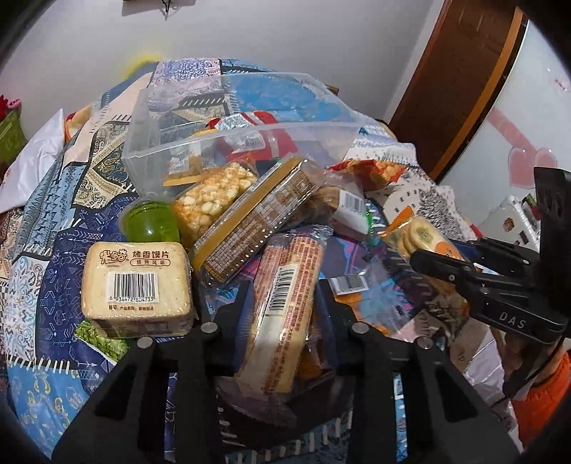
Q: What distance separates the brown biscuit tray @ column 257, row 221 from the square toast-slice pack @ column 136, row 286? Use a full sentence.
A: Measured in 3D, the distance from the brown biscuit tray @ column 257, row 221 to the square toast-slice pack @ column 136, row 286 is 9.0 cm.
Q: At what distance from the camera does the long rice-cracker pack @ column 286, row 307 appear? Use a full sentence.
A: From the viewpoint of this photo, the long rice-cracker pack @ column 286, row 307 is 10.1 cm away.
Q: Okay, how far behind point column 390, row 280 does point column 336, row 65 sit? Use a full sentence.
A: The additional distance from the camera to point column 336, row 65, beyond point column 390, row 280, is 107.9 cm.
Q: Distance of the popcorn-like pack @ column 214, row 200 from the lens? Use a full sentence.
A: The distance from the camera to the popcorn-like pack @ column 214, row 200 is 15.8 cm.
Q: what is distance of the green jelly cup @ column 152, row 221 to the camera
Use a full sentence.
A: The green jelly cup @ column 152, row 221 is at a depth of 14.0 cm.
